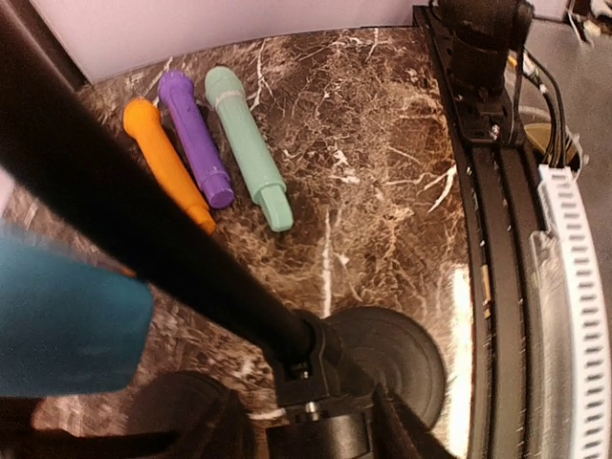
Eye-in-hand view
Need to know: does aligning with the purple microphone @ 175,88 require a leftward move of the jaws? Yes.
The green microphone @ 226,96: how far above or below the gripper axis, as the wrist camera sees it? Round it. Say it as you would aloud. Nine centimetres up.
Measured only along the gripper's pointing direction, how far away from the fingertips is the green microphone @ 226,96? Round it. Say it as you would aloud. Thirty centimetres.
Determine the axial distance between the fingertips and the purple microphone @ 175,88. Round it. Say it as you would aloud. Thirty-four centimetres.
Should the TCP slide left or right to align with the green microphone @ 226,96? Left.
